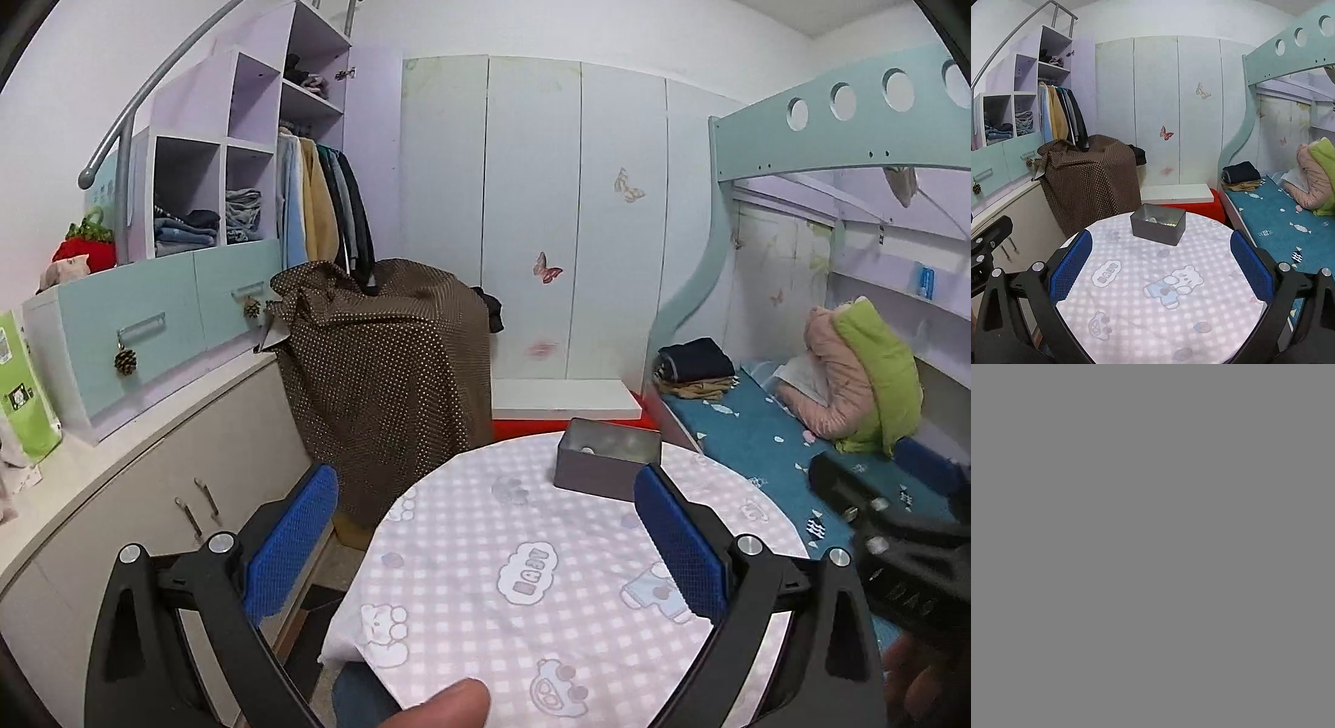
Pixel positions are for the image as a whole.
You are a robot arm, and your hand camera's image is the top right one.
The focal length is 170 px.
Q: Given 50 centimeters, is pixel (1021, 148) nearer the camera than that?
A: Nope
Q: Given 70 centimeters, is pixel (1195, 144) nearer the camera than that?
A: Nope
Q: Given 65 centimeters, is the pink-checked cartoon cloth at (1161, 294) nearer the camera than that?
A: Yep
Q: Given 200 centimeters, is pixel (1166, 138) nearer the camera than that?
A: Yep
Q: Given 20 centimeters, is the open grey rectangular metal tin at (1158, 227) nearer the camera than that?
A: Nope
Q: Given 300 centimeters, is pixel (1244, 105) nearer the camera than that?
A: Yep
